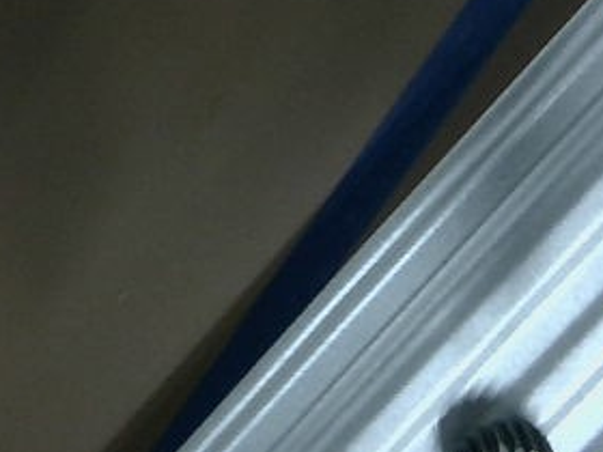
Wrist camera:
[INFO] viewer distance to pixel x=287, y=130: 19.5cm
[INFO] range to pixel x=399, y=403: 20.1cm
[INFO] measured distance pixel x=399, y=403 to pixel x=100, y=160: 7.7cm
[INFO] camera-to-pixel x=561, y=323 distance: 19.5cm
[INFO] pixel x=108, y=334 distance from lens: 20.6cm
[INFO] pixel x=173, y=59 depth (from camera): 19.4cm
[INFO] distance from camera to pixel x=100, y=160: 20.0cm
